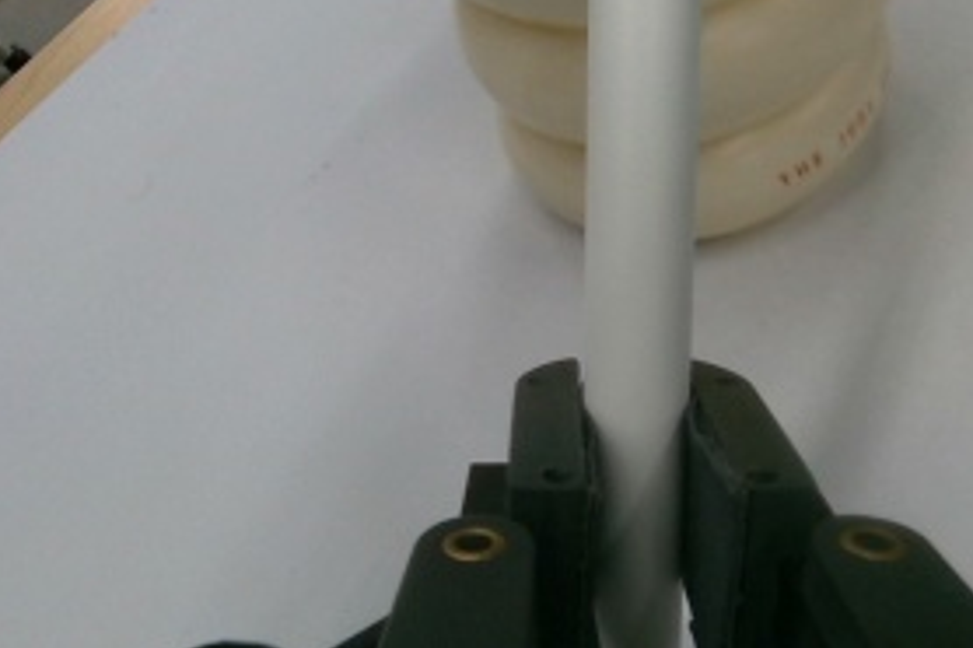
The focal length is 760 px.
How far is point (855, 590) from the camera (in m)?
0.063
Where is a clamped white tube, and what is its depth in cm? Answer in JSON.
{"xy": [635, 642], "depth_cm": 9.3}
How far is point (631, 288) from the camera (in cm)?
8.3
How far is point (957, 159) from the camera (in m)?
0.191
